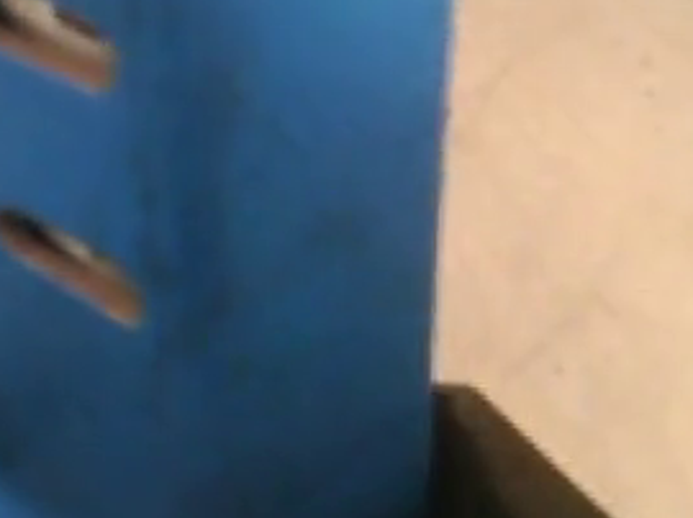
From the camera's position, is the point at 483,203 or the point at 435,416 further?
the point at 483,203

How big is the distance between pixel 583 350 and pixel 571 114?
0.027 meters

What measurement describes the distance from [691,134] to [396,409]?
0.213 feet

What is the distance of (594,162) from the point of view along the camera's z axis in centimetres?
14.9

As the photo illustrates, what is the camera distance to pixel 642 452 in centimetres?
14.8

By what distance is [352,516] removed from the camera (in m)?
0.097

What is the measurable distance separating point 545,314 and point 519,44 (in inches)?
1.25

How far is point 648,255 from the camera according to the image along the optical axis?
0.146 m

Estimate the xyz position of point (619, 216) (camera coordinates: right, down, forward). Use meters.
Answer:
(0.030, -0.005, 0.148)

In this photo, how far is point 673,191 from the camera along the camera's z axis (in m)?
0.145

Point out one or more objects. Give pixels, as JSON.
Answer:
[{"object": "blue cover", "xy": [211, 91]}]

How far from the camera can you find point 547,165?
0.151 metres

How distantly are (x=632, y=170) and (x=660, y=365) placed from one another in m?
0.022

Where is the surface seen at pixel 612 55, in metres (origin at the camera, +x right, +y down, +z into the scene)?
(0.030, -0.023, 0.148)

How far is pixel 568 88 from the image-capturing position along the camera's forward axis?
15.0cm

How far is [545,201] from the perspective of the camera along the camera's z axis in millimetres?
152
